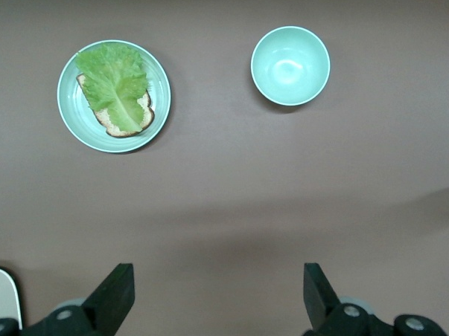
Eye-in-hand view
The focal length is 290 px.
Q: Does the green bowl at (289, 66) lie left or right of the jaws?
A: right
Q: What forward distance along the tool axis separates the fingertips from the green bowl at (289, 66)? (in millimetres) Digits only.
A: 382
